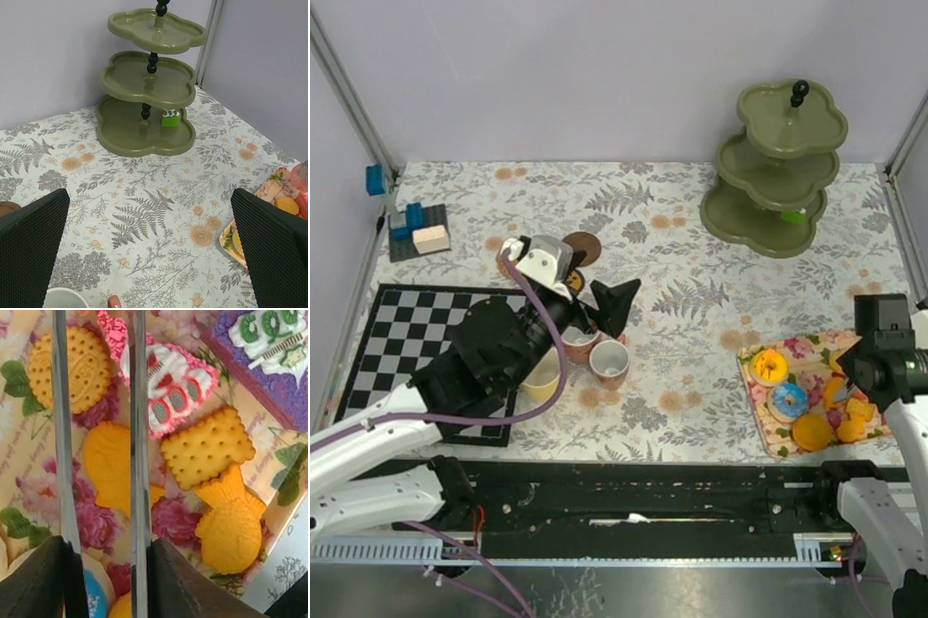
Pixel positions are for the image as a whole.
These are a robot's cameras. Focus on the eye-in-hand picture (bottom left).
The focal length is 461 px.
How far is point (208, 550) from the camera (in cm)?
26.1
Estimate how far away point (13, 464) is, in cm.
28.3
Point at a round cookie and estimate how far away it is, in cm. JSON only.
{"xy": [86, 367], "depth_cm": 25.4}
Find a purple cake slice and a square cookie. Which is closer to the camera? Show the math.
Purple cake slice: pixel (272, 332), depth ≈ 21.3 cm
Square cookie: pixel (206, 444), depth ≈ 25.5 cm
Compare the depths: 21.3 < 25.5
Closer to the camera: purple cake slice
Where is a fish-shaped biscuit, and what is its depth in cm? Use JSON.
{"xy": [233, 529], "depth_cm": 25.3}
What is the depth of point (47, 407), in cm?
26.4
